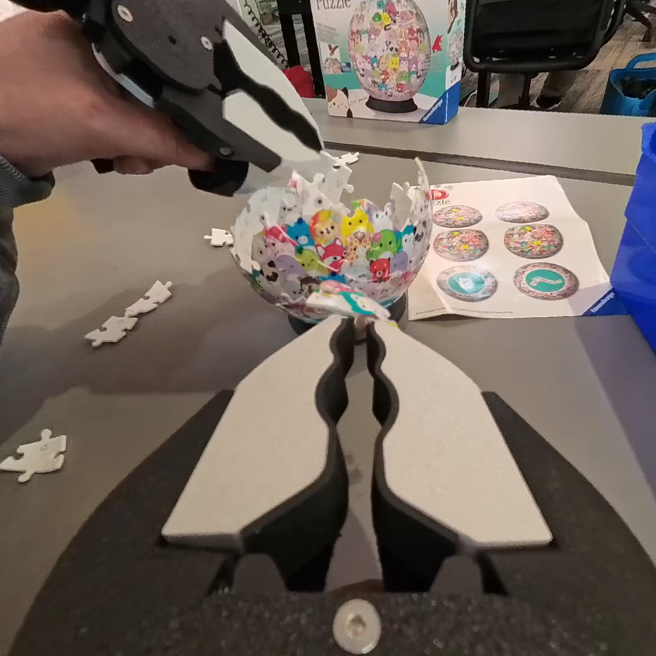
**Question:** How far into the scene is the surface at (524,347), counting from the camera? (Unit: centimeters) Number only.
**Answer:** 24.4

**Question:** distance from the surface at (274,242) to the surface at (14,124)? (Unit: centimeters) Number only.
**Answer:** 13.3

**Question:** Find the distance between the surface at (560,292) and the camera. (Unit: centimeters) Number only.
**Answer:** 27.3

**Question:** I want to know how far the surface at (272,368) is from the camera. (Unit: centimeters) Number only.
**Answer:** 10.3

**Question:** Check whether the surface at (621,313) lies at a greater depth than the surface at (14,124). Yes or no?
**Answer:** Yes.

